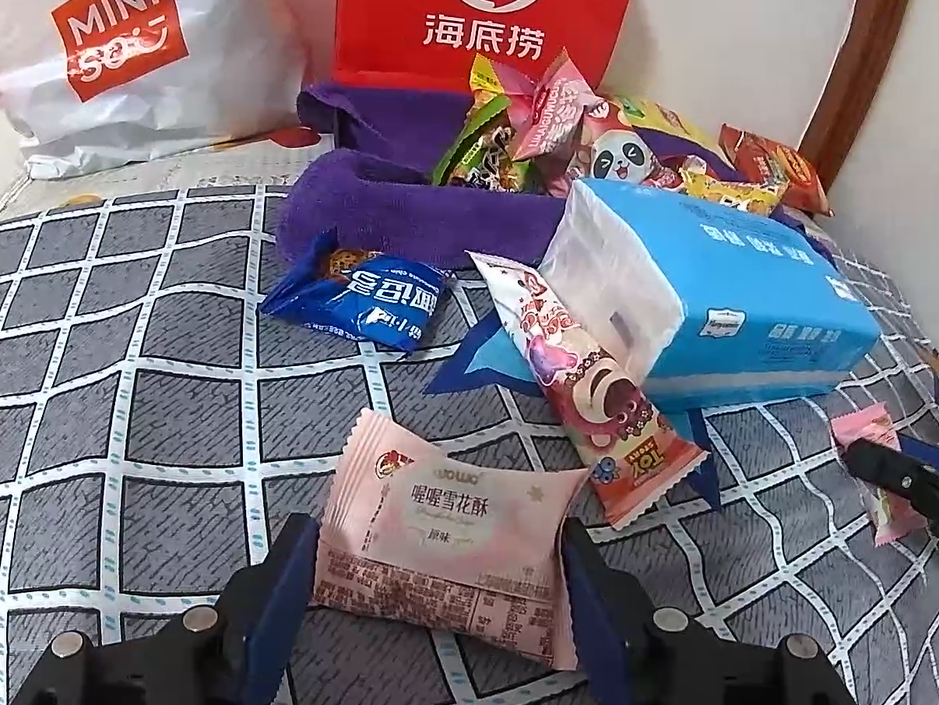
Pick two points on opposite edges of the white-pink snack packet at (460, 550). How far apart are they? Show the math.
Physical span ≈ 4.0 cm
Edge pixels: (440, 628), (482, 467)
Span in the image = √((482 - 440)² + (628 - 467)²) = 166 px
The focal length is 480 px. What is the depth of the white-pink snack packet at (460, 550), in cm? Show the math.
Distance from the camera = focal length · physical span / span in the image = 480 · 4.0 / 166 = 11.6 cm
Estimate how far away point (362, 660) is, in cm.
10.0
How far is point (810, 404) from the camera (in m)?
0.191
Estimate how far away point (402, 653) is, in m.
0.103
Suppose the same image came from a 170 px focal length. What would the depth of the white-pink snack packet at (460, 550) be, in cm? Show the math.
Distance from the camera = focal length · physical span / span in the image = 170 · 4.0 / 166 = 4.1 cm
